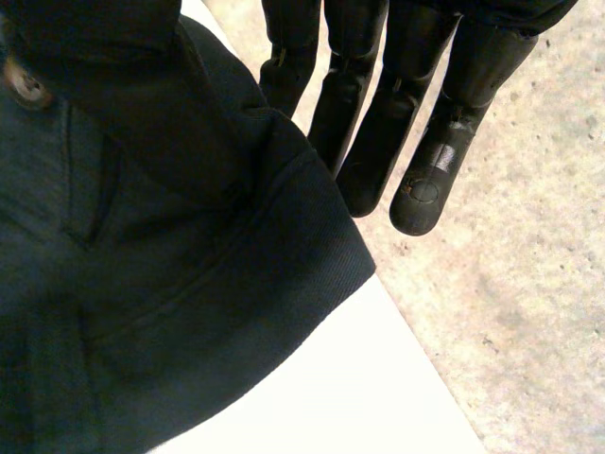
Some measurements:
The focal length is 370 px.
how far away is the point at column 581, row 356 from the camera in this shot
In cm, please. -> 53.8 centimeters
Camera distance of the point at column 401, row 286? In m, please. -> 0.683 meters
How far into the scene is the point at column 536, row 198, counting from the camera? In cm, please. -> 55.3 centimeters
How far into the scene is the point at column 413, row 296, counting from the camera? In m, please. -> 0.672 meters
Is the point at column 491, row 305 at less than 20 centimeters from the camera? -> No
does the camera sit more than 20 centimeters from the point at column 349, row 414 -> Yes
